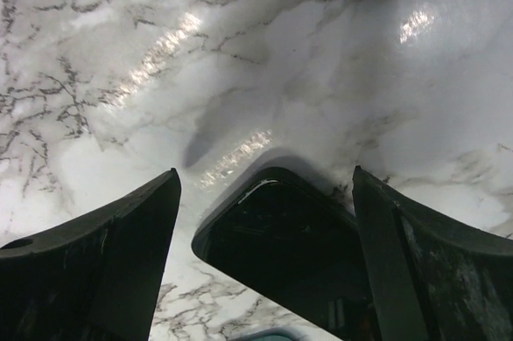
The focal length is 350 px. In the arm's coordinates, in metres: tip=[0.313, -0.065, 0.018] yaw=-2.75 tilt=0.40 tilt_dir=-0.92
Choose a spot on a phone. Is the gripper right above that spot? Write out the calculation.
Phone: pixel (282, 238)
Where the gripper would land: (265, 178)
Gap right in the picture ≈ 0.007 m
Gap up in the picture ≈ -0.033 m
Picture right, in the arm's axes = (cos(yaw), sin(yaw)) = (cos(-2.75), sin(-2.75)) = (-0.924, -0.382)
Picture up, in the arm's axes = (-sin(yaw), cos(yaw)) = (0.382, -0.924)
Move = gap right × picture right + gap up × picture up = 0.007 × (-0.924, -0.382) + (-0.033) × (0.382, -0.924) = (-0.019, 0.028) m
Target = tip + move = (0.313, -0.065) + (-0.019, 0.028) = (0.294, -0.037) m
Distance to move = √((-0.019)² + 0.028²) = 0.034 m
Lined up (within 0.02 m)? 0.034 ≥ 0.02, so no
